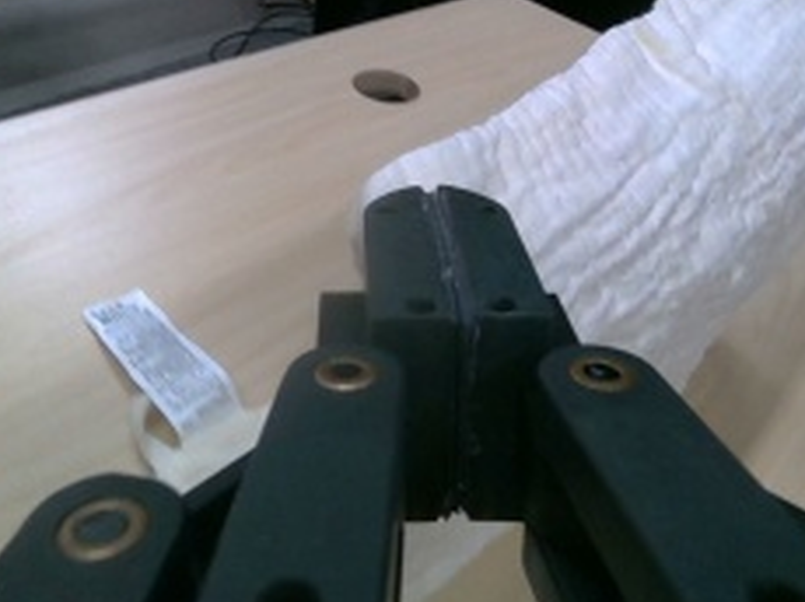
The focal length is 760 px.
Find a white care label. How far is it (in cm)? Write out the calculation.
Location: (180, 376)
Endpoints: (138, 380), (186, 340)
Span in the image = √((186 - 138)² + (380 - 340)²) = 62 px
True span ≈ 2.7 cm
Depth = focal length × true span / span in the image = 760 × 2.7 / 62 = 33.1 cm
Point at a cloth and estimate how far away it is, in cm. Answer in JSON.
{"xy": [659, 159], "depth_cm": 20.8}
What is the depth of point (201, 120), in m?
0.483
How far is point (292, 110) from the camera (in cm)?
50.8
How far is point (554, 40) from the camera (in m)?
0.662
